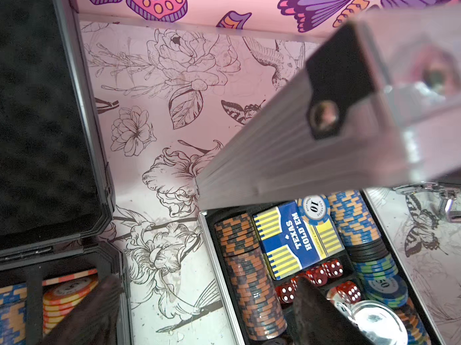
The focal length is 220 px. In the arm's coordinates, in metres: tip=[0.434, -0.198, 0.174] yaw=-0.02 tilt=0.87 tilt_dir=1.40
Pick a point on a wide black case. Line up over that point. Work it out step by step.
Wide black case: pixel (5, 190)
Spot straight below the gripper: (181, 272)
Offset right in the image: about -0.148 m
Offset up in the image: about 0.059 m
Image right, in the arm's axes = (cos(yaw), sin(yaw)) = (cos(-0.02), sin(-0.02)) = (1.000, -0.020)
Image up, in the arm's axes = (-sin(yaw), cos(yaw)) = (0.020, 1.000)
Move = offset right * image right + offset up * image up = -0.148 * (1.000, -0.020) + 0.059 * (0.020, 1.000) = (-0.147, 0.062) m
Goal = tip + move = (0.434, -0.198) + (-0.147, 0.062) = (0.287, -0.136) m
Length of the move = sqrt((-0.147)^2 + 0.062^2) = 0.160 m
Lined up already (within 0.02 m)? 0.160 >= 0.02, so no
